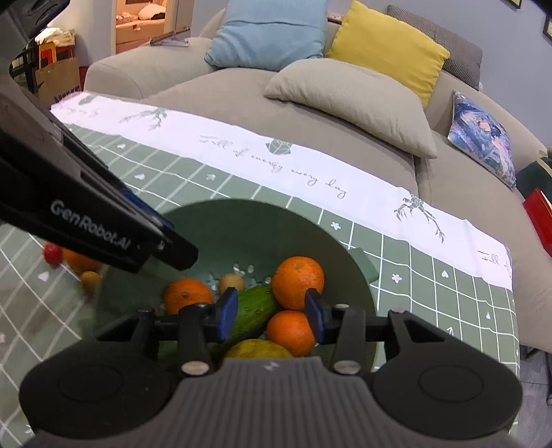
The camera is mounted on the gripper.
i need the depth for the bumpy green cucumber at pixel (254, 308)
20 cm
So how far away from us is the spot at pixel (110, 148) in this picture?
37 cm
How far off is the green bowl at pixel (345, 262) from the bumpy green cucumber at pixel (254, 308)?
8 cm
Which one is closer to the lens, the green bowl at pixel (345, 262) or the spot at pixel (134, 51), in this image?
The green bowl at pixel (345, 262)
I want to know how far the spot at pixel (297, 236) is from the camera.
23 cm
